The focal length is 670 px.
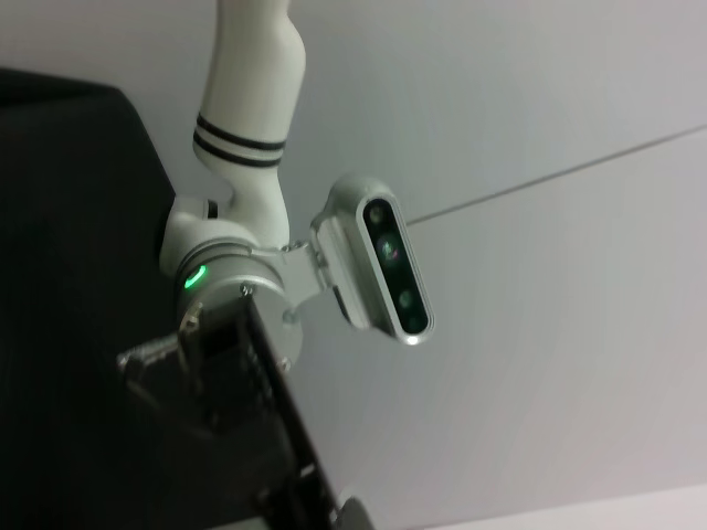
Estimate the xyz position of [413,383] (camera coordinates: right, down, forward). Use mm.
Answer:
(63, 138, 791)

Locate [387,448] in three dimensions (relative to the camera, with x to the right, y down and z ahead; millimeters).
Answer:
(33, 225, 829)

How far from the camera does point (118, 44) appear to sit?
73.3 centimetres

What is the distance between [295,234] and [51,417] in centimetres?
33.2

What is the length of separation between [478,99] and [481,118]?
0.02 meters

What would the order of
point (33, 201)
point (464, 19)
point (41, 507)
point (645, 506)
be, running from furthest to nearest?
1. point (645, 506)
2. point (464, 19)
3. point (33, 201)
4. point (41, 507)

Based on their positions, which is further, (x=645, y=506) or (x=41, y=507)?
(x=645, y=506)

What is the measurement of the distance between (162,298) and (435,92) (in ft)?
1.15

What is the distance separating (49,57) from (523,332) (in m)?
0.61

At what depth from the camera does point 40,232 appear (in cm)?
56.0

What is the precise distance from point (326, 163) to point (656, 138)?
1.083 ft

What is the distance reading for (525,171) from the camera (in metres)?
0.68

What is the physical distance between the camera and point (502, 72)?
2.149 feet

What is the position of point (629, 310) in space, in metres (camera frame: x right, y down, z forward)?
(0.281, 0.045, 0.706)

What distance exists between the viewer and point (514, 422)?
2.556 feet

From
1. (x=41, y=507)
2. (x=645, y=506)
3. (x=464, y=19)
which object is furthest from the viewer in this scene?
(x=645, y=506)

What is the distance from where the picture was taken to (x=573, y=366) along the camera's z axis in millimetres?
740

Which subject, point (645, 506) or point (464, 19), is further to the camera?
point (645, 506)

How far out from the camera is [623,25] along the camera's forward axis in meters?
0.62

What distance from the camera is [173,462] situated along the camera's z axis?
0.63 metres

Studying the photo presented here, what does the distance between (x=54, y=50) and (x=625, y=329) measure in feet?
2.28

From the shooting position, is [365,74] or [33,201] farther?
[365,74]

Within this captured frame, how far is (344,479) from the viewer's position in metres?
0.86
